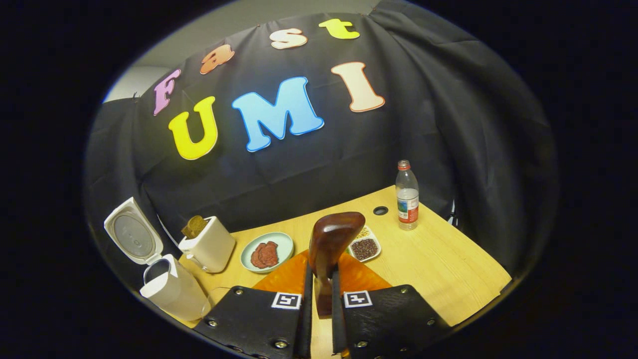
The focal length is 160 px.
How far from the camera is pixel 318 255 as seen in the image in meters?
0.09

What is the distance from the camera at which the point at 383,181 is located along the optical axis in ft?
2.32

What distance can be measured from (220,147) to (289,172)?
0.36m

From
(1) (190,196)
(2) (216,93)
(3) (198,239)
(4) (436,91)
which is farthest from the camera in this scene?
(1) (190,196)

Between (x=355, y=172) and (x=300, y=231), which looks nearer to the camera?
(x=300, y=231)

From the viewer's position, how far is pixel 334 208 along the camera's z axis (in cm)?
67.0

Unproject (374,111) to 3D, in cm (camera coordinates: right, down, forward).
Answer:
(24.0, -35.6, 61.1)

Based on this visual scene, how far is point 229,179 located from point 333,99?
621 millimetres

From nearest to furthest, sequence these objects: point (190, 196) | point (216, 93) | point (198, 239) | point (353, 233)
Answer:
point (353, 233)
point (198, 239)
point (216, 93)
point (190, 196)

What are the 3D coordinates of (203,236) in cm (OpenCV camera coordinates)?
(-39.5, 20.6, 40.4)

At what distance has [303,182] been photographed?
69.2cm

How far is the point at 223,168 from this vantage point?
65.0cm

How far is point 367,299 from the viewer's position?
60 millimetres

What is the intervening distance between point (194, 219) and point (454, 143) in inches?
43.08

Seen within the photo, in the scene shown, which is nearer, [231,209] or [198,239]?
[198,239]

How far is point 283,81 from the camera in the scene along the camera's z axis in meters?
0.56

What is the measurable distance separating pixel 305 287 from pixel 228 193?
0.75 meters

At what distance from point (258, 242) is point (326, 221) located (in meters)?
0.57

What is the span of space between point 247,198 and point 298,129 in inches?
16.87

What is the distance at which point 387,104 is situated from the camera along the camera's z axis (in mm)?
600

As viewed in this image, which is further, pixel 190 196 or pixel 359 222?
pixel 190 196

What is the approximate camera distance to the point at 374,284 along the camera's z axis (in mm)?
81

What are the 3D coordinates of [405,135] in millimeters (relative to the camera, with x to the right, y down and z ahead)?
(391, -242, 625)
